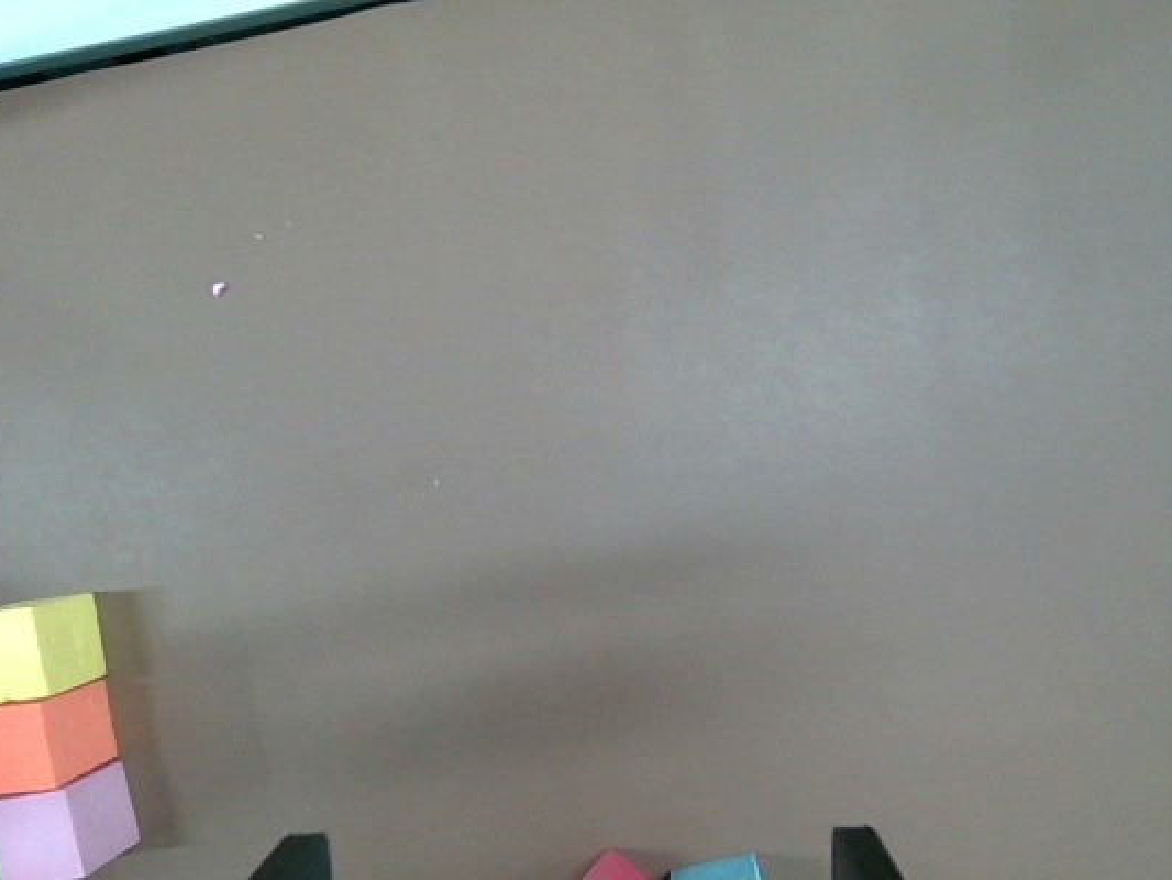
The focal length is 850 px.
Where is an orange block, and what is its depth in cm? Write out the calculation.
Position in the image: (31, 746)
Edges: (30, 702), (49, 788)
Span in pixels = sqrt((49 - 30)^2 + (788 - 702)^2) = 88 px
Actual span: about 6.0 cm
Depth = focal length * actual span / span in pixels = 850 * 6.0 / 88 = 58.0 cm
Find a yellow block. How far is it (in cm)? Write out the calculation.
Position in the image: (27, 650)
Edges: (20, 603), (39, 696)
Span in pixels = sqrt((39 - 20)^2 + (696 - 603)^2) = 95 px
Actual span: about 6.3 cm
Depth = focal length * actual span / span in pixels = 850 * 6.3 / 95 = 56.4 cm
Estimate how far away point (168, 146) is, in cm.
58.3
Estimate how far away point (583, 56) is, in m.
0.560
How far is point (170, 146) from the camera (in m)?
0.583
